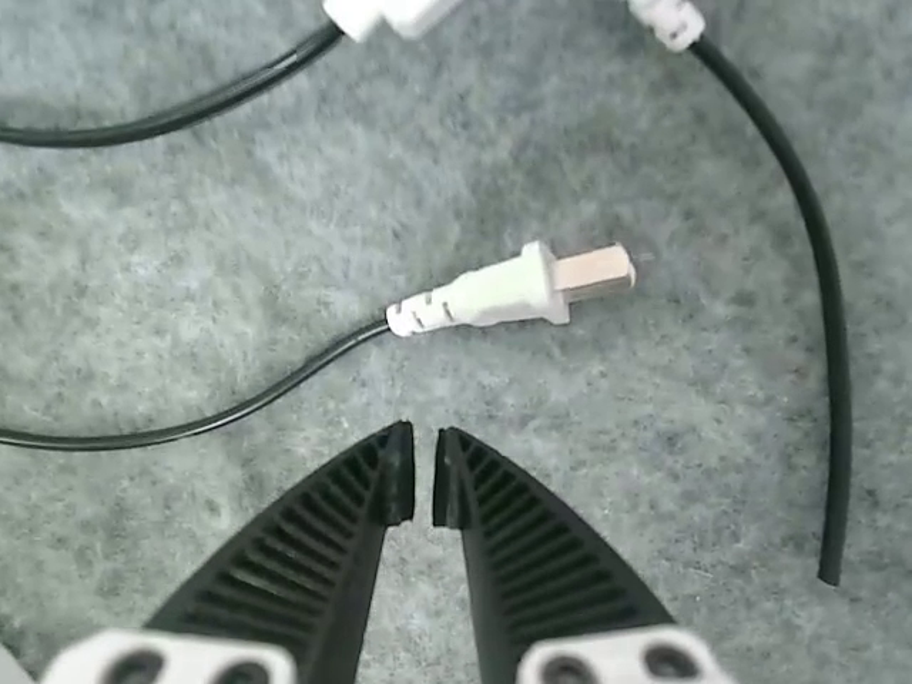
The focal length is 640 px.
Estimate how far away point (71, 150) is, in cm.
15.1
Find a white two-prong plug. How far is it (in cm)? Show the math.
Pixel: (492, 298)
Opposite edges: (423, 292), (634, 275)
Size in the image = √((634 − 423)² + (292 − 275)²) = 212 px
Actual size ≈ 4.7 cm
Depth = focal length × actual size ÷ size in the image = 640 × 4.7 ÷ 212 = 14.2 cm
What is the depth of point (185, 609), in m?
0.08
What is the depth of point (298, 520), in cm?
9.8
